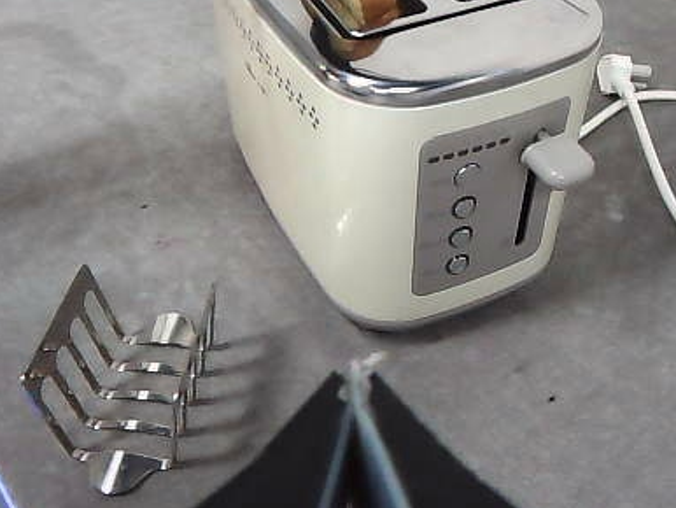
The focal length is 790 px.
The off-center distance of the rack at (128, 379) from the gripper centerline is 5.3 inches left.
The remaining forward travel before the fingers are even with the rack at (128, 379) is 10.6 inches.
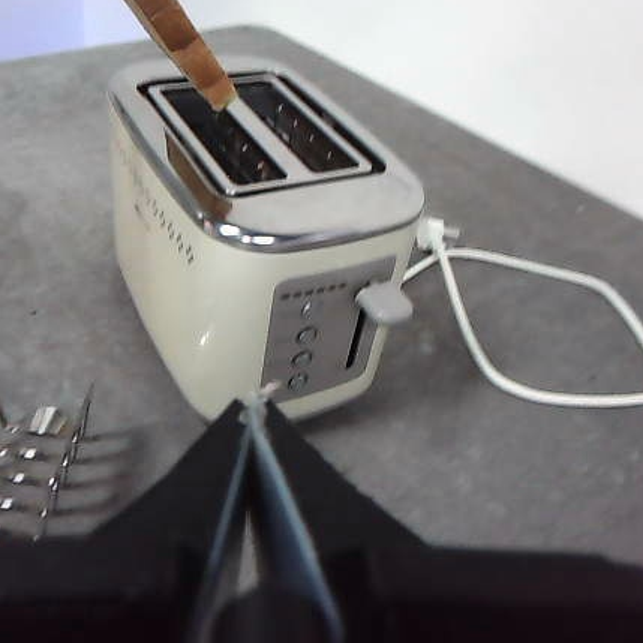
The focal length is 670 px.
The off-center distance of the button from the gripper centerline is 2.8 inches right.
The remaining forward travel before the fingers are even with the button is 9.8 inches.
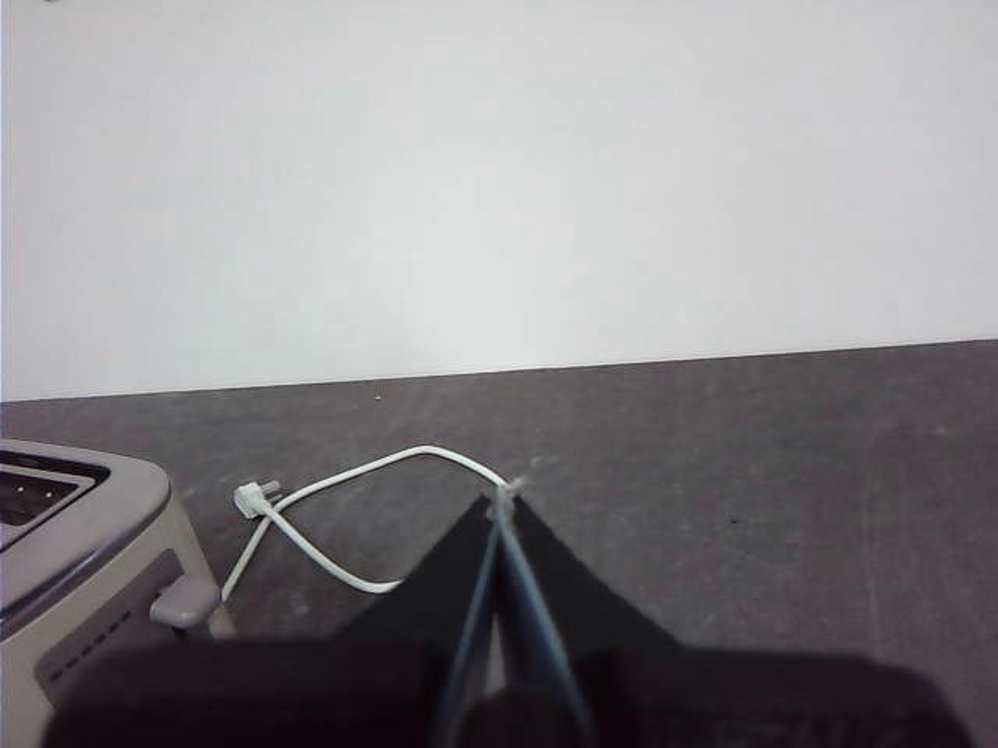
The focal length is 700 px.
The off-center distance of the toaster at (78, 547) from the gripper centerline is 8.1 inches left.
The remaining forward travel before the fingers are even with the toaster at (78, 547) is 6.6 inches.
